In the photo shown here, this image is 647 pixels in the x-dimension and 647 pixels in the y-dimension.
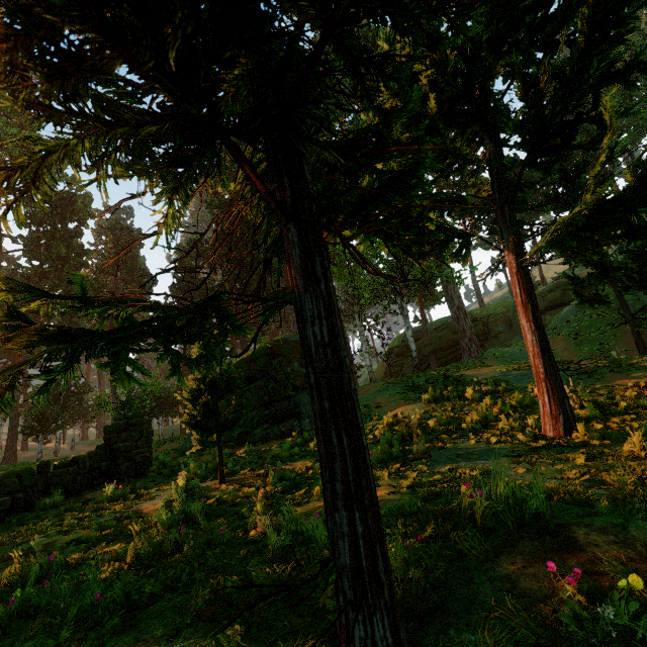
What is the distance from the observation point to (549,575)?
2.02 m

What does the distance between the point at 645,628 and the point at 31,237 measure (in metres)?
46.7

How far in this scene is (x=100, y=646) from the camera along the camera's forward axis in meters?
2.01

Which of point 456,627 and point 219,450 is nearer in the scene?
point 456,627

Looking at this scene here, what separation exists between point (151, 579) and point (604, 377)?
14483 mm

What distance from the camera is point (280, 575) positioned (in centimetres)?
242

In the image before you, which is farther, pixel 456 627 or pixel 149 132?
pixel 456 627

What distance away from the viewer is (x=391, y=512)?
127 inches

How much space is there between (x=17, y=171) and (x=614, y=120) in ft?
22.3

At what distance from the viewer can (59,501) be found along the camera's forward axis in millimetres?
8352

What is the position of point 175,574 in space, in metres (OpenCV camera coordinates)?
(-1.27, 2.15, 2.77)

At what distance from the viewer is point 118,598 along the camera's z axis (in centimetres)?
239

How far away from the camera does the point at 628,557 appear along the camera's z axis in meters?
2.13

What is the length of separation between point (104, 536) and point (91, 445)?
174ft

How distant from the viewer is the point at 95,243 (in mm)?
58781

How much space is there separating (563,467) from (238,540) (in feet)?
14.5

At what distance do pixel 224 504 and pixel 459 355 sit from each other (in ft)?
132

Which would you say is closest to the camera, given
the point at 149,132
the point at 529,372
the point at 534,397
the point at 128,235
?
the point at 149,132

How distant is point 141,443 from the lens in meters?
11.0

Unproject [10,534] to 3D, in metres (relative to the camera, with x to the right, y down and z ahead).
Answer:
(-5.89, 3.97, 6.09)

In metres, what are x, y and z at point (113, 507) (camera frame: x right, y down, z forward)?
(-4.50, 3.96, 6.94)

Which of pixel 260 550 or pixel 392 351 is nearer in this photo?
pixel 260 550

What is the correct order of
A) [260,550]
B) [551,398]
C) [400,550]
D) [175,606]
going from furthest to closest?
[551,398] → [260,550] → [175,606] → [400,550]
